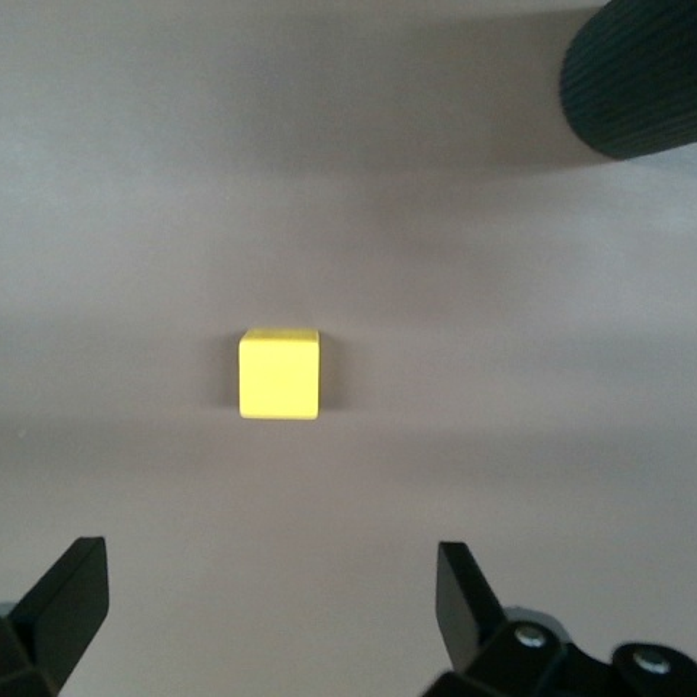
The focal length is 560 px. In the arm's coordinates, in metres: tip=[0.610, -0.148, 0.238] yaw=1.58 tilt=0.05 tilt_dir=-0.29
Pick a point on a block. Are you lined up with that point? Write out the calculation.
Block: at (279, 373)
Going straight down, the gripper lands at: (298, 395)
Gap right in the image ≈ -0.012 m
Gap up in the image ≈ 0.014 m
Image right, in the arm's axes = (cos(yaw), sin(yaw)) = (cos(1.58), sin(1.58)) = (-0.009, 1.000)
Image up, in the arm's axes = (-sin(yaw), cos(yaw)) = (-1.000, -0.009)
Move = gap right * image right + gap up * image up = -0.012 * (-0.009, 1.000) + 0.014 * (-1.000, -0.009) = (-0.014, -0.012) m
New position = tip + move = (0.610, -0.148) + (-0.014, -0.012) = (0.596, -0.160) m
Length of the move = sqrt((-0.014)^2 + (-0.012)^2) = 0.018 m
Lined up (within 0.02 m)? 0.018 < 0.02, so yes
